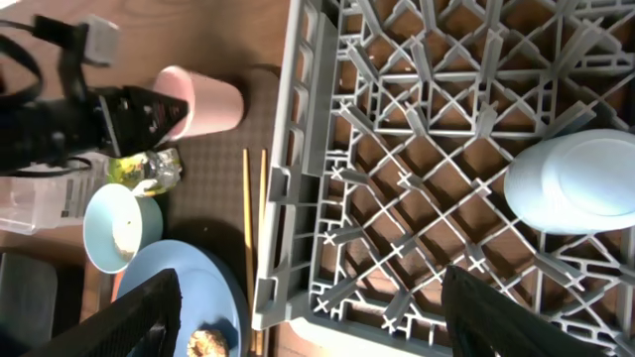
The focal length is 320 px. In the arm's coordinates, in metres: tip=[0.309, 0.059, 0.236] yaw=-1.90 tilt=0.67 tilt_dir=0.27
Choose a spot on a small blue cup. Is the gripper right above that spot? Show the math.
Small blue cup: pixel (575, 183)
Where the gripper would land: (415, 239)
Error right in the picture: about 0.101 m
Error up in the picture: about 0.041 m
Picture right, in the arm's axes = (cos(yaw), sin(yaw)) = (cos(-1.90), sin(-1.90)) = (-0.323, -0.946)
Picture up, in the arm's axes = (-sin(yaw), cos(yaw)) = (0.946, -0.323)
Move = error right * picture right + error up * picture up = 0.101 * (-0.323, -0.946) + 0.041 * (0.946, -0.323) = (0.006, -0.109) m
New position = tip + move = (0.309, 0.059) + (0.006, -0.109) = (0.315, -0.050) m
Length of the move = sqrt(0.006^2 + (-0.109)^2) = 0.109 m
Lined up (within 0.02 m)? 0.109 >= 0.02, so no
